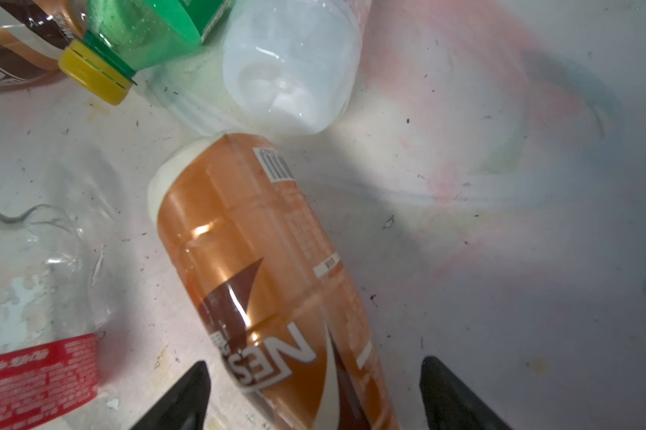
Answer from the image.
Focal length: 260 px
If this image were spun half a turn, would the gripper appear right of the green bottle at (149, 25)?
no
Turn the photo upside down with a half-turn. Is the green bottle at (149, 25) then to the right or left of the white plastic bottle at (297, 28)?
right
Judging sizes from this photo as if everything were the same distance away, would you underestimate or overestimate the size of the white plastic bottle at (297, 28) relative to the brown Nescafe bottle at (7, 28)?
overestimate
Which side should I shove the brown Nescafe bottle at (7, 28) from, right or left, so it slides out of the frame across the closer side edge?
right
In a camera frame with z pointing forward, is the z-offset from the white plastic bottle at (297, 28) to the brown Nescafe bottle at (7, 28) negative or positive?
positive
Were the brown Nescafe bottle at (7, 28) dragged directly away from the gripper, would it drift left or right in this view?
left
